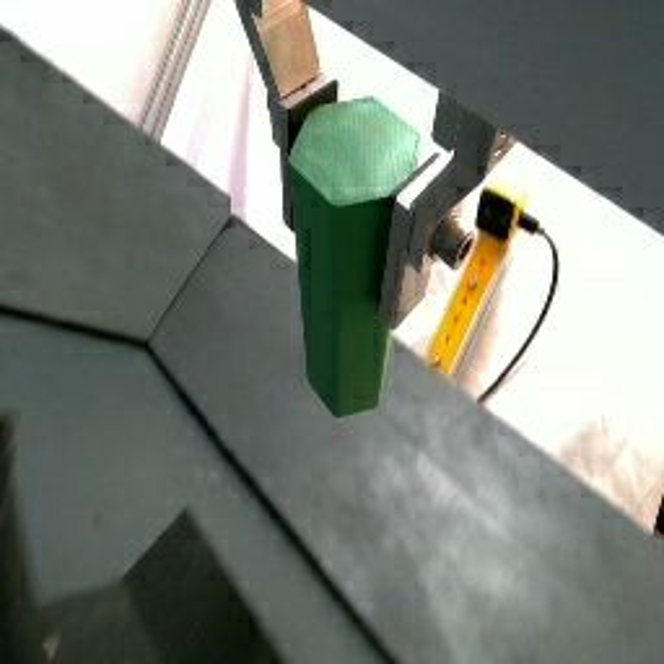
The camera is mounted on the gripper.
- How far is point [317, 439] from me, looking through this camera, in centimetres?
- 37.6 centimetres
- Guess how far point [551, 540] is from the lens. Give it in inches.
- 12.5 inches
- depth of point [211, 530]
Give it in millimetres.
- 286 millimetres
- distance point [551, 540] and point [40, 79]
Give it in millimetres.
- 563 millimetres
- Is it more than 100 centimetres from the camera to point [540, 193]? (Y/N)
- N
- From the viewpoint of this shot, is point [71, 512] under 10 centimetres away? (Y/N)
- N
